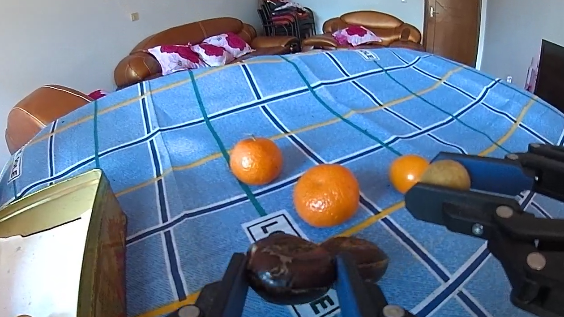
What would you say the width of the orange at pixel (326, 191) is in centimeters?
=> The physical width of the orange at pixel (326, 191) comes out to 4.6 centimeters.
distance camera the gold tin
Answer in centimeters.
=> The gold tin appears at a camera distance of 18.8 centimeters.
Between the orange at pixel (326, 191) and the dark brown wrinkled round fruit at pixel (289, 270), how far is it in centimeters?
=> From the dark brown wrinkled round fruit at pixel (289, 270) to the orange at pixel (326, 191) it is 8.9 centimeters.
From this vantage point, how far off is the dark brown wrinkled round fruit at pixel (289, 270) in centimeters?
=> The image puts the dark brown wrinkled round fruit at pixel (289, 270) at a depth of 10.3 centimeters.
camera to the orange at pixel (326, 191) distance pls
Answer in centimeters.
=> Seen from the camera, the orange at pixel (326, 191) lies at a depth of 18.2 centimeters.
